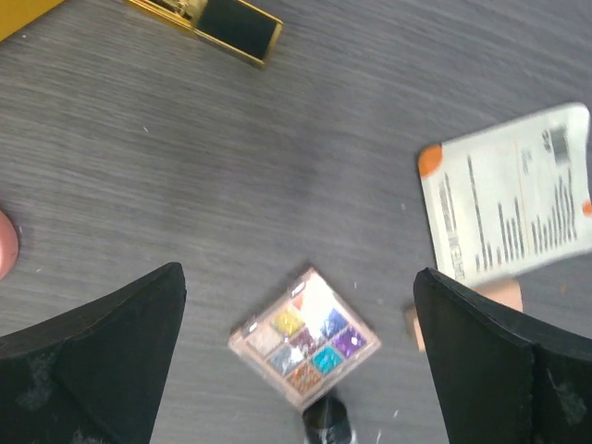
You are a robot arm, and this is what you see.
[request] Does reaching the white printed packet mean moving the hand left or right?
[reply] Right.
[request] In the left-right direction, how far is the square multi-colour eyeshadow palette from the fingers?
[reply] Right: 0.4 cm.
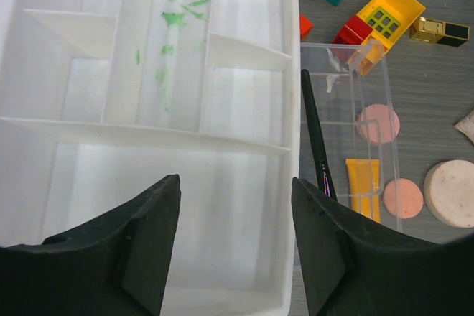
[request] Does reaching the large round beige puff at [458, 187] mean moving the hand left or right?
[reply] Right.
